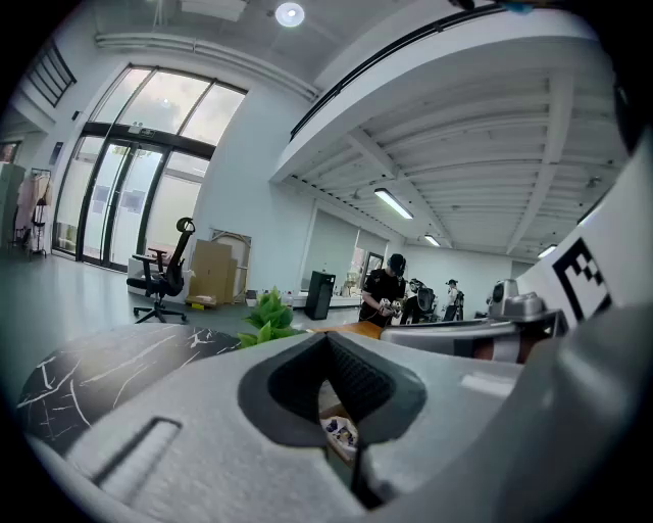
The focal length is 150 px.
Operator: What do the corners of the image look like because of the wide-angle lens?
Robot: Dark and rounded off
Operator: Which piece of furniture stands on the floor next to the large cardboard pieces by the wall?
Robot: A black office chair stands next to the cardboard.
Operator: Would the plant at (x=268, y=315) be more than 3 ft from the camera in this shot? Return a boolean.
Robot: false
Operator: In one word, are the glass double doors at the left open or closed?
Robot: Closed
Operator: Which is the far one, point (x=289, y=209) or point (x=248, y=232)?
Robot: point (x=289, y=209)
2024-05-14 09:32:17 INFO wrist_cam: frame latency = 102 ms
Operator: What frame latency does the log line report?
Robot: 102 ms
